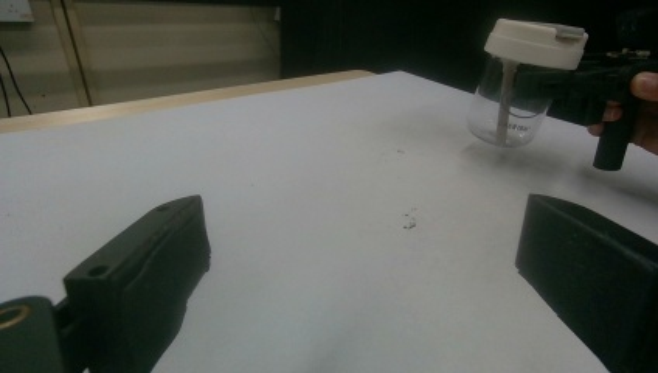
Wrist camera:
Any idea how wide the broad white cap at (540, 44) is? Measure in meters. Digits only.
0.034

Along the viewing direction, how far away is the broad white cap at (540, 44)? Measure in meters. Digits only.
0.288

